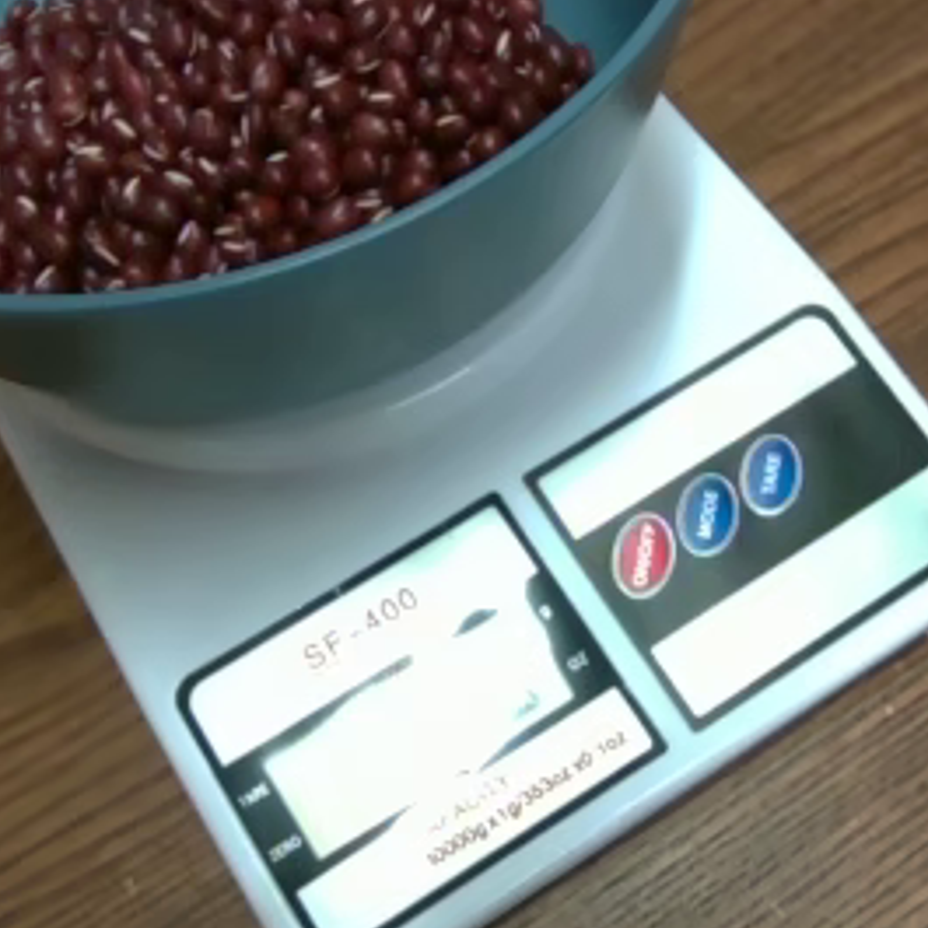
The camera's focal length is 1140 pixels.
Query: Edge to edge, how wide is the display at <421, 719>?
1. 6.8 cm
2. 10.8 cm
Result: 1. 6.8 cm
